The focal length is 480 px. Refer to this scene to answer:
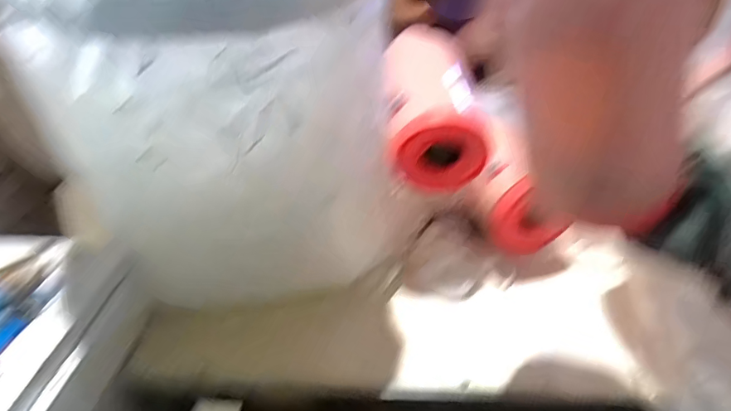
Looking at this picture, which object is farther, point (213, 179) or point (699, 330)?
point (699, 330)

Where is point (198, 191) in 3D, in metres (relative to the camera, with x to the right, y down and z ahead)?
(-0.173, -0.014, 0.494)

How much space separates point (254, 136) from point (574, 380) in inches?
18.71

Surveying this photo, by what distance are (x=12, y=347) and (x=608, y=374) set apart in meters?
0.661

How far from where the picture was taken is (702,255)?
1.301 ft

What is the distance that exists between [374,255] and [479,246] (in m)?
0.190

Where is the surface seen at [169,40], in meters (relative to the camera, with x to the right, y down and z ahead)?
(-0.148, -0.125, 0.362)

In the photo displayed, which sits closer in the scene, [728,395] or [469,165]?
[728,395]

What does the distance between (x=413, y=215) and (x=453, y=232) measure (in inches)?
3.31

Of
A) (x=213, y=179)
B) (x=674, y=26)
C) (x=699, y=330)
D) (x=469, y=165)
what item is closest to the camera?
(x=674, y=26)

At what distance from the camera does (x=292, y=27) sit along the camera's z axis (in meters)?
0.390

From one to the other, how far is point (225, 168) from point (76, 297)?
247 millimetres

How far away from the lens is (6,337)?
48.1 cm

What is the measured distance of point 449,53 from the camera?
2.571 feet

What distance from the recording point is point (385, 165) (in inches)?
24.51

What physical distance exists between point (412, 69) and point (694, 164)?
0.522 meters

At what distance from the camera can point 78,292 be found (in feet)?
1.773

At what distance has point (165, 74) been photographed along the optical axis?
38.4 centimetres

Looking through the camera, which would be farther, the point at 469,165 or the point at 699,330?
the point at 469,165

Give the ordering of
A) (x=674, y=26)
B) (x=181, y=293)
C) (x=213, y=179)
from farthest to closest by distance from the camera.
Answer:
1. (x=181, y=293)
2. (x=213, y=179)
3. (x=674, y=26)

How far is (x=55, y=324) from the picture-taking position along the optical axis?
0.498 metres

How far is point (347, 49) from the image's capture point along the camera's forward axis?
0.452 metres

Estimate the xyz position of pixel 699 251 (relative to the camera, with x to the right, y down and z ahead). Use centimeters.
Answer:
(27.7, 3.8, 39.7)
